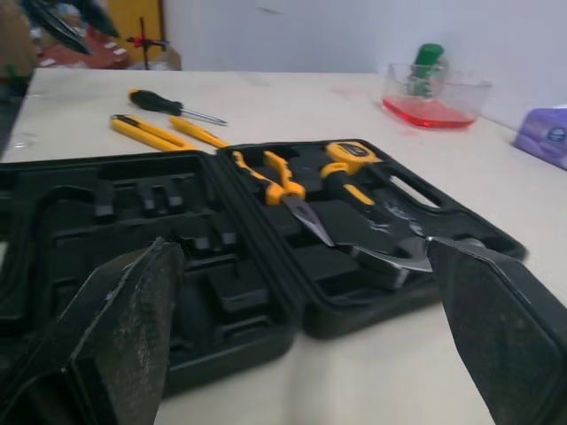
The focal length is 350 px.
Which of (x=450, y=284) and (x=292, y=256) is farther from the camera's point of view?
(x=292, y=256)

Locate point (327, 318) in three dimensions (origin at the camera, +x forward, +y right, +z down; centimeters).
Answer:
(19.3, 2.5, 5.6)

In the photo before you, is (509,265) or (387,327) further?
(387,327)

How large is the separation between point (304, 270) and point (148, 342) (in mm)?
146

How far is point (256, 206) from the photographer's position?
26.6cm

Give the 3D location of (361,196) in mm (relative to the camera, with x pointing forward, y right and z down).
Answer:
(300, 69, -18)

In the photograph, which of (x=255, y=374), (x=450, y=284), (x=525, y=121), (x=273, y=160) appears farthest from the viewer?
(x=525, y=121)

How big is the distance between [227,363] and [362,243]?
0.404ft

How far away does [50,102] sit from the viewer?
1.558 feet

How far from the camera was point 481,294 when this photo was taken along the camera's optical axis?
0.07 m

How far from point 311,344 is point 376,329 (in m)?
0.04

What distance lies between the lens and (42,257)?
21.6 centimetres

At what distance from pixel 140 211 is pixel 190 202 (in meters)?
0.04

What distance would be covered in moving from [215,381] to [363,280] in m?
0.11

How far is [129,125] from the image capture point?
0.41m

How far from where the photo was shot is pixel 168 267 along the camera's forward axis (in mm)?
87

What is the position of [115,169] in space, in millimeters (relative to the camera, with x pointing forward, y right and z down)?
(310, -148, -42)

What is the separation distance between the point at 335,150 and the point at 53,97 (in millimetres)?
415

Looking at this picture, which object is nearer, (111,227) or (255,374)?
(255,374)

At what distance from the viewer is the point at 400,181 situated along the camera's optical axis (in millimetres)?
374

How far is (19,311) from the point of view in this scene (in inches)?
6.86

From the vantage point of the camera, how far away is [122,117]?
0.43m

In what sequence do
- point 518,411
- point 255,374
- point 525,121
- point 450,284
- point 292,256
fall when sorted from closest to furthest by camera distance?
point 518,411, point 450,284, point 255,374, point 292,256, point 525,121
